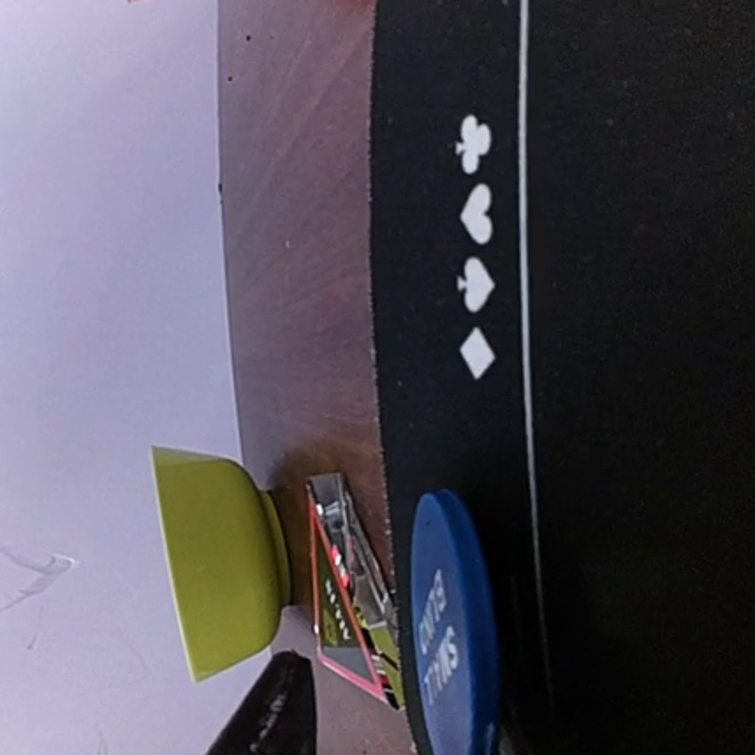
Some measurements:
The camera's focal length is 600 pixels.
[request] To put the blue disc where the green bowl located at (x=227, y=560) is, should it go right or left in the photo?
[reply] left
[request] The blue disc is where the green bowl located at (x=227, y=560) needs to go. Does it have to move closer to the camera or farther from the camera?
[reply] closer
